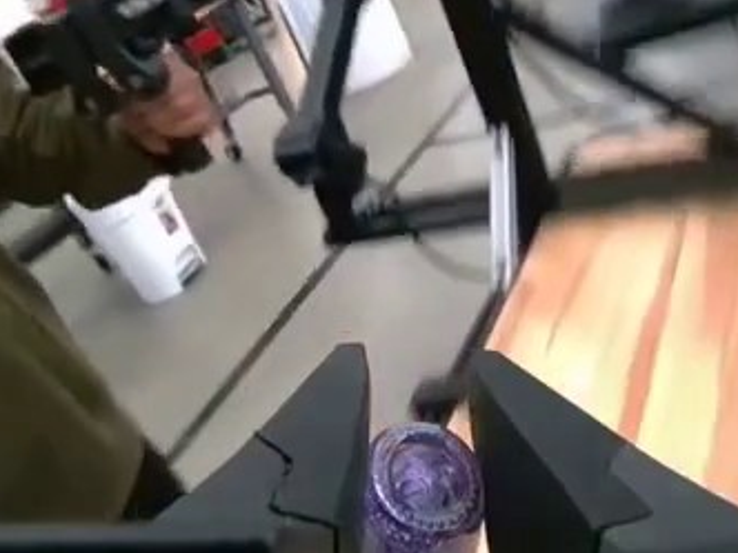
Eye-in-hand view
What distance is pixel (579, 247) from the camera at, in m?
=> 0.721 m
What's the camera's distance to pixel (705, 247), in m?
=> 0.638 m
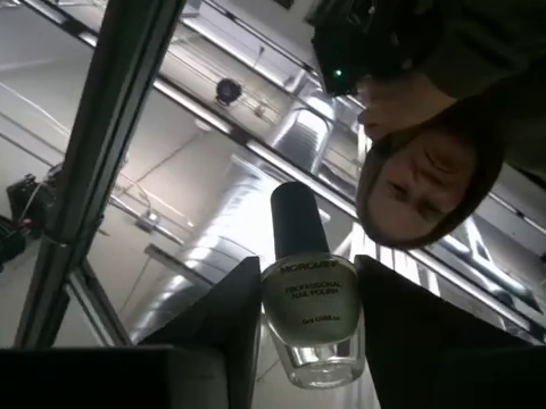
What distance is the pale bottle near (306, 298) from the camera at, in m?
=> 0.089 m
What's the camera's distance to pixel (2, 209), in m?
=> 1.711 m
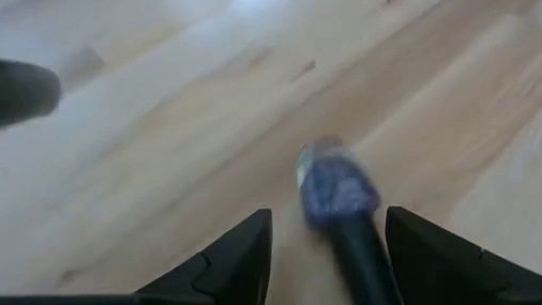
What distance is the nail polish bottle near (344, 211) from the camera at, in m?
=> 0.122 m
What's the camera's distance to pixel (259, 162), in m?
=> 0.154 m
